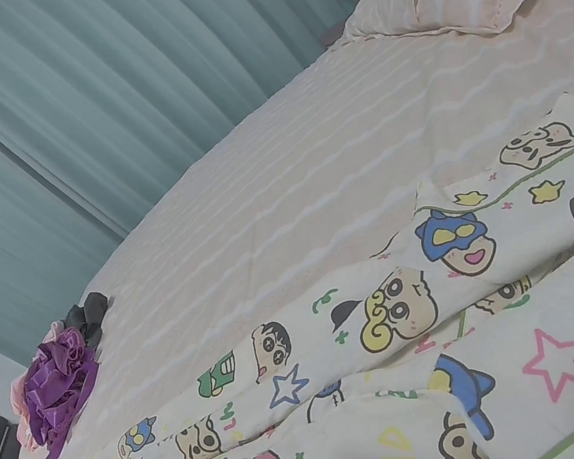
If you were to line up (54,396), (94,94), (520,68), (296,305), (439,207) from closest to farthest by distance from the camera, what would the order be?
(439,207)
(296,305)
(520,68)
(54,396)
(94,94)

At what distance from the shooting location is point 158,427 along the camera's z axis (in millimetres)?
239

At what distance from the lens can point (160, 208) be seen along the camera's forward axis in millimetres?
1168

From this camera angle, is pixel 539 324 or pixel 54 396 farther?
pixel 54 396

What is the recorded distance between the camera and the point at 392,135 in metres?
0.34

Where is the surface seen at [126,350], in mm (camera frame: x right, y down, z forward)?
(-262, 180, 445)

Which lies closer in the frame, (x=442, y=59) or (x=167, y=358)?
(x=167, y=358)

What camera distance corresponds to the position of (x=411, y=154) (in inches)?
11.24

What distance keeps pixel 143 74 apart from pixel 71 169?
0.59 metres

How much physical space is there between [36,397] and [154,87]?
4.444 feet

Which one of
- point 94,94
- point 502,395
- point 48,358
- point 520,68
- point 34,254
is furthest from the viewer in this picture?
point 34,254

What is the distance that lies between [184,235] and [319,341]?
0.51m

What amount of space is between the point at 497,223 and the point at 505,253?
0.086 ft

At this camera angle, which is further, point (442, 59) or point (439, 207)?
point (442, 59)

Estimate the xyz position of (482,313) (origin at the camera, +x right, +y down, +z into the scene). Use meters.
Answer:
(0.092, 0.035, 0.129)

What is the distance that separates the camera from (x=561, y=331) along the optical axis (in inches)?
3.24

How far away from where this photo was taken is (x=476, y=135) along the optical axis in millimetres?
245

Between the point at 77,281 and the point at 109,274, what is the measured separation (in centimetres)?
84.5

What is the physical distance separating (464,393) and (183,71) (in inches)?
63.20

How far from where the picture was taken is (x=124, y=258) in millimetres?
1074

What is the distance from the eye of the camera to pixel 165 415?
0.802 feet

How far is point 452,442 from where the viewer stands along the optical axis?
94mm

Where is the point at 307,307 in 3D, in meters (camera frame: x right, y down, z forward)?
(0.013, 0.052, 0.206)
